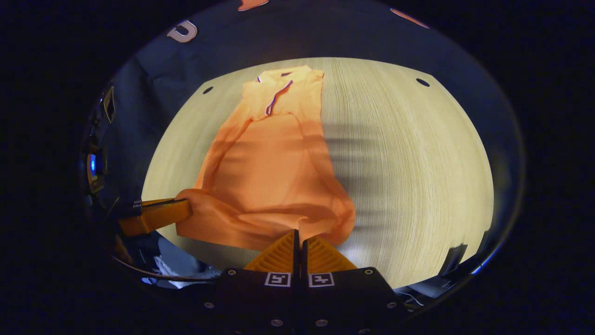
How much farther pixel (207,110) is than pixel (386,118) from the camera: 0.139 metres.
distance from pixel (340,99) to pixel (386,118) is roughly 0.113 metres
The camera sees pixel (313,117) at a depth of 0.265 metres.
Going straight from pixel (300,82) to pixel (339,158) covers 0.263 metres.
